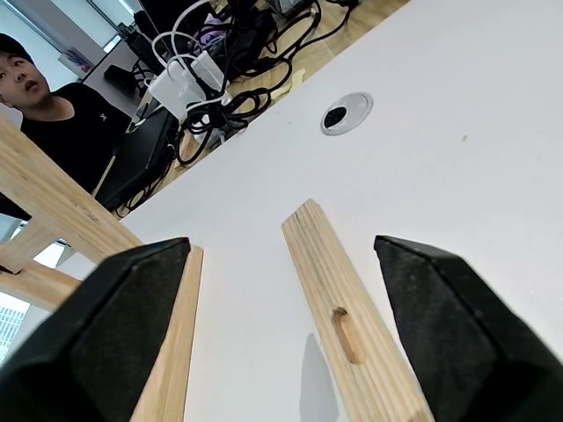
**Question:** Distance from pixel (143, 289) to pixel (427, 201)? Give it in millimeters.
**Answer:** It comes to 180 millimeters.

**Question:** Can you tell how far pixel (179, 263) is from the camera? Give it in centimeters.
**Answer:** Approximately 9.1 centimeters.

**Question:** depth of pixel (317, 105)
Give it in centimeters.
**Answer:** Its depth is about 33.0 centimeters.

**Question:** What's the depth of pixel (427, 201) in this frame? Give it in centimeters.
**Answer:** Roughly 18.3 centimeters from the viewpoint.

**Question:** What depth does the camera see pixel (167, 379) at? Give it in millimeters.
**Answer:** It's 202 millimeters away.

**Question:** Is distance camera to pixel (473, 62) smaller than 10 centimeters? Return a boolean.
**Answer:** False

